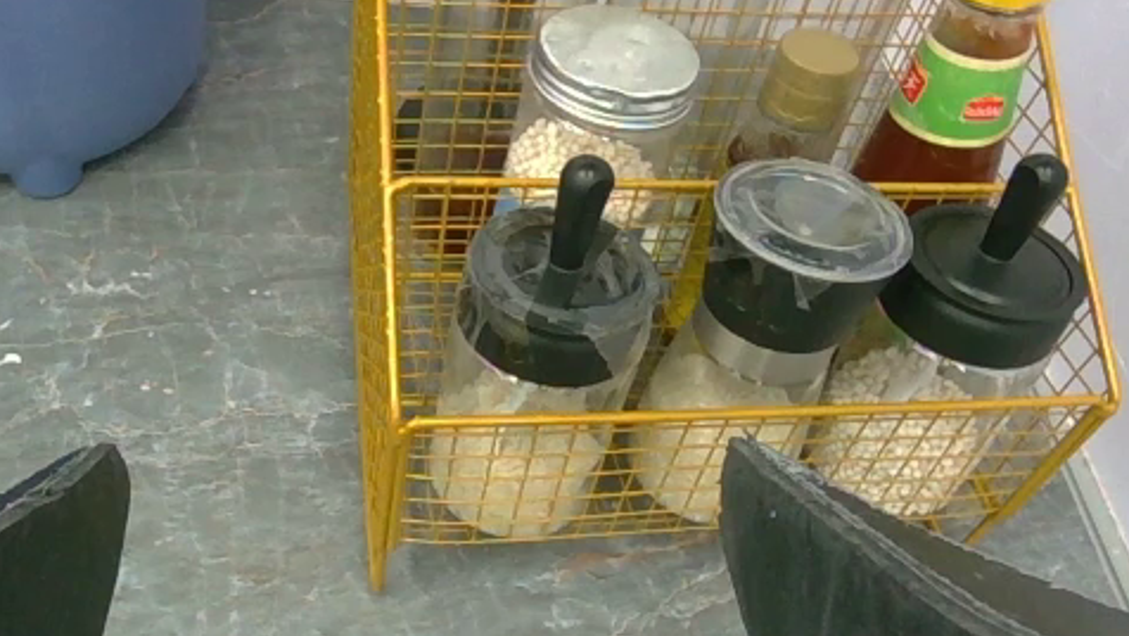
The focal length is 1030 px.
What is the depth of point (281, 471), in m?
0.446
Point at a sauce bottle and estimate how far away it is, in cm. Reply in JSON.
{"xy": [954, 112], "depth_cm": 36.3}
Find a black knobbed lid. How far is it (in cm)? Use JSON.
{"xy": [990, 290], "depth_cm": 34.3}
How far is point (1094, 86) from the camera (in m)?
0.574
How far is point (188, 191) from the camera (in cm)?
56.2
